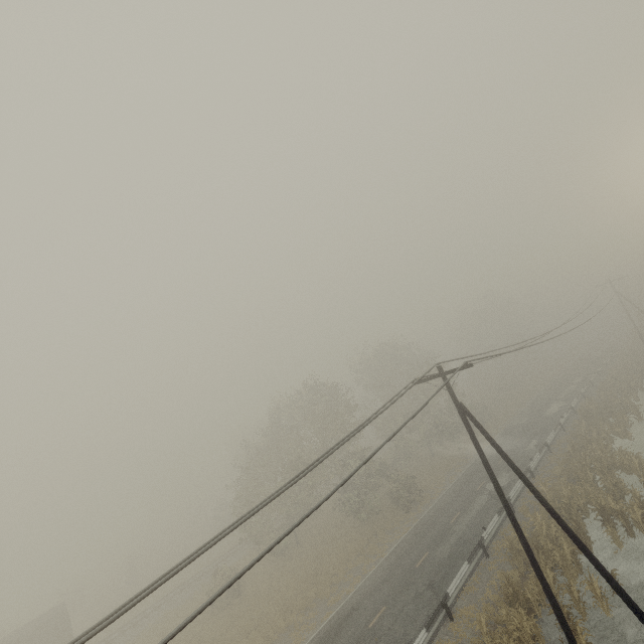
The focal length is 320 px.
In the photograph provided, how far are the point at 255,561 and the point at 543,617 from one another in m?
17.9

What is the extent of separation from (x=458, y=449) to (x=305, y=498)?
2038 centimetres

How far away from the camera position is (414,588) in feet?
64.8

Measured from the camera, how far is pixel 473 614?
16.3 meters

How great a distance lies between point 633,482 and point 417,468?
2262cm

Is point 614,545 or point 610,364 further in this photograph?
point 610,364

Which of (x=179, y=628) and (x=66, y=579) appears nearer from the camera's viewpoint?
(x=179, y=628)

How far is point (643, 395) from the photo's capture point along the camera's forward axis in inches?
1371

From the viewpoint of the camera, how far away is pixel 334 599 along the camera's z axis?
2230 cm

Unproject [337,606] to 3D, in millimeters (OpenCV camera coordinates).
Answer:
(1046, 19063, 21594)

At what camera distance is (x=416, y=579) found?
20469 millimetres

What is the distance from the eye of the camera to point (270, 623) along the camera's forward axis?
2303 cm

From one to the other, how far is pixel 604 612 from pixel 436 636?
7.57m

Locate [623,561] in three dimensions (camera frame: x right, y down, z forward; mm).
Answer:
(15150, 12065, 16188)

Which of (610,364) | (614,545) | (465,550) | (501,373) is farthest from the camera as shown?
(501,373)

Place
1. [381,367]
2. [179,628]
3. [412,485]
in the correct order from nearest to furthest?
[179,628] → [412,485] → [381,367]

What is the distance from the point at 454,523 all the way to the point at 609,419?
21.2 metres

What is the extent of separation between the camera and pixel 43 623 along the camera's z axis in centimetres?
2683

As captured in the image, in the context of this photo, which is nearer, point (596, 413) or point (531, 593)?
point (531, 593)
